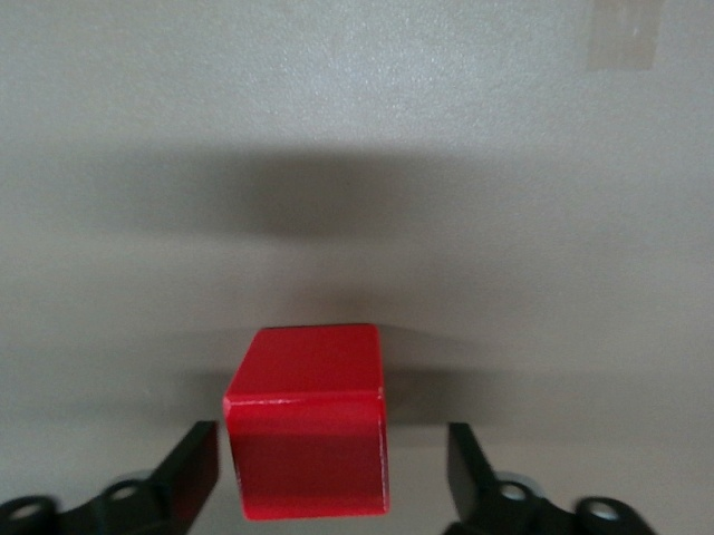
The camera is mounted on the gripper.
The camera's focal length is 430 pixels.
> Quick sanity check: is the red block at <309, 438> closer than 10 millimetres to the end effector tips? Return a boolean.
false
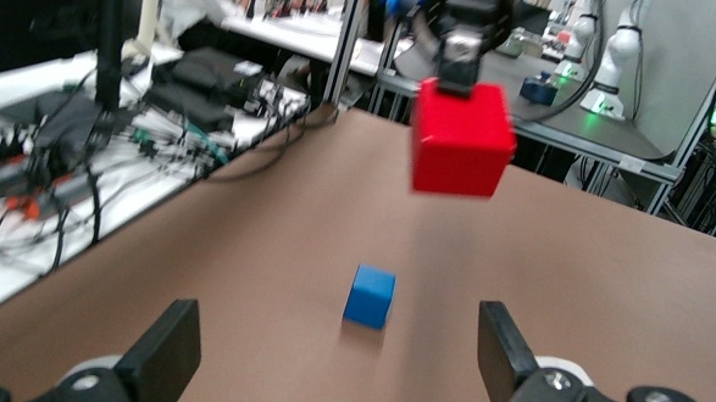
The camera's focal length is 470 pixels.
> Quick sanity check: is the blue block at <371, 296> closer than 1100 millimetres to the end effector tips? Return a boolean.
true
